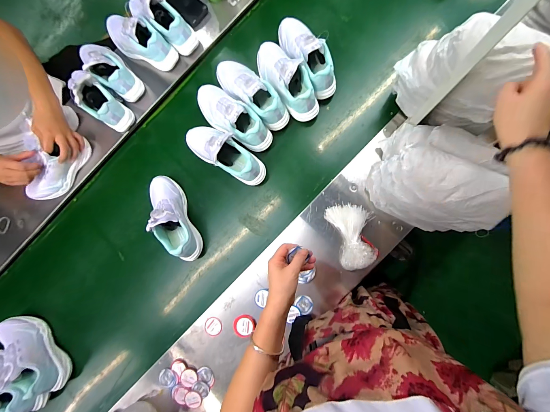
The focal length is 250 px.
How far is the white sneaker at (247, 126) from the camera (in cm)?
70.4
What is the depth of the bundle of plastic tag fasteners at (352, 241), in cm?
64.8
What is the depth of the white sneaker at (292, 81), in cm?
70.9
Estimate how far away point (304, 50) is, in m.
0.66
